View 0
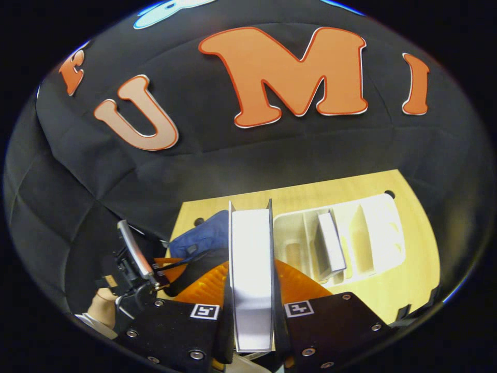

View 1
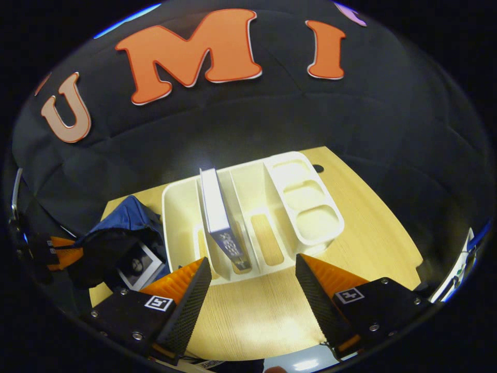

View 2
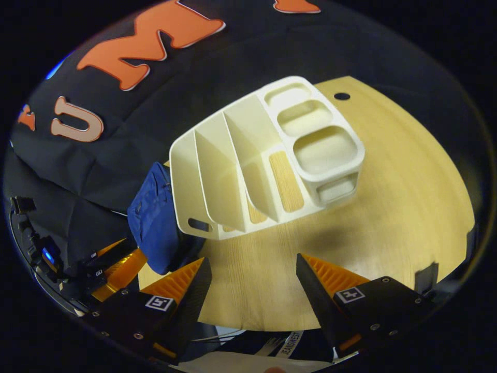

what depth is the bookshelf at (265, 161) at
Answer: It's 42.0 cm away.
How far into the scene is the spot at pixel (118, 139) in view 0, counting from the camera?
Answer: Maybe 40.9 cm.
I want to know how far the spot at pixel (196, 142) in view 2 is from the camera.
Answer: Estimated at 33.1 cm.
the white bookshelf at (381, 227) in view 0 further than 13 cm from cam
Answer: yes
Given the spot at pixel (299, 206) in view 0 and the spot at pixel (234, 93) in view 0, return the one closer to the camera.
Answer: Should be the spot at pixel (234, 93) in view 0.
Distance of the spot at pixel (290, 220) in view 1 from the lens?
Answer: I'd estimate 29.2 cm.
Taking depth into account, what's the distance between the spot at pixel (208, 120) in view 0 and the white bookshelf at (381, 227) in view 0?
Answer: roughly 55.4 cm
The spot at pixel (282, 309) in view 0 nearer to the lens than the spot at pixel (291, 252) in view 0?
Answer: yes
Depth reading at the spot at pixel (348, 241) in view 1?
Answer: Around 37.2 cm.
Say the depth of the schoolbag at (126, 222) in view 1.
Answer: I'd say 40.0 cm.
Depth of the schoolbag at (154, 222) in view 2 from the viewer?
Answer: Approximately 42.9 cm.
